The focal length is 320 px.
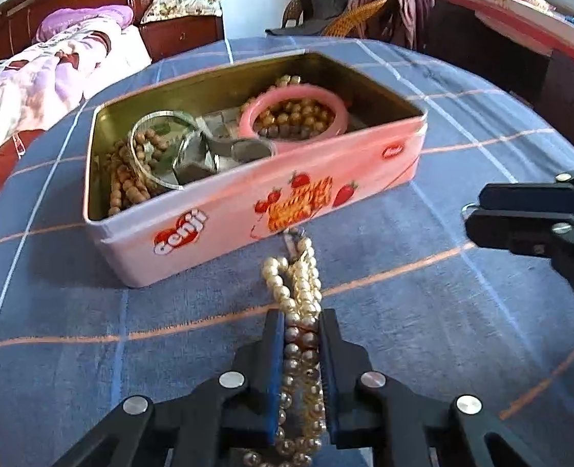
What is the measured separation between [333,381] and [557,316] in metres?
0.137

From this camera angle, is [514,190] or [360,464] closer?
[360,464]

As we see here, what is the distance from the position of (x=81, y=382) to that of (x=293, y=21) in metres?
1.524

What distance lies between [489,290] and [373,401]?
4.23 inches

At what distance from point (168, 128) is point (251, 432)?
216mm

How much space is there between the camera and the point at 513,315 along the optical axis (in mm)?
123

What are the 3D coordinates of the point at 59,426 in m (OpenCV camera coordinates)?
(-0.099, 0.081, 0.089)

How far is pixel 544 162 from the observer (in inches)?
8.01

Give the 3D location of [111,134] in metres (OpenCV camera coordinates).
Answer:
(-0.140, -0.079, 0.214)

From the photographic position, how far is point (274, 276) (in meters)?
0.138

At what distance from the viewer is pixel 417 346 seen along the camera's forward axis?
12.1 cm

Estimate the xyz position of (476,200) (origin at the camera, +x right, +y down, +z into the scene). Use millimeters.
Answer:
(125, -23, 181)

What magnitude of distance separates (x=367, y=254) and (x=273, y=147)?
8.1 centimetres

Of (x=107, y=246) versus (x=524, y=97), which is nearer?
(x=107, y=246)

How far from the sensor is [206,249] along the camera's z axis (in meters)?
0.150

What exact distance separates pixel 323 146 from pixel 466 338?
0.110 m

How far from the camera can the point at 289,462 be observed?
8.8 cm

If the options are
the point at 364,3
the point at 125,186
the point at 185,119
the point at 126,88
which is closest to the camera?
the point at 125,186

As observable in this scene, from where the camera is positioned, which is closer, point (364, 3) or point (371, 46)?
point (371, 46)

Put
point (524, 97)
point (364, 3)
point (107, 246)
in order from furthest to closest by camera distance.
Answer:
point (524, 97), point (364, 3), point (107, 246)

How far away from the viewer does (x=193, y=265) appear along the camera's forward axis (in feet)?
0.500

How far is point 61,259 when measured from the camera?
0.153 meters

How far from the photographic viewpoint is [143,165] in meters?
0.179
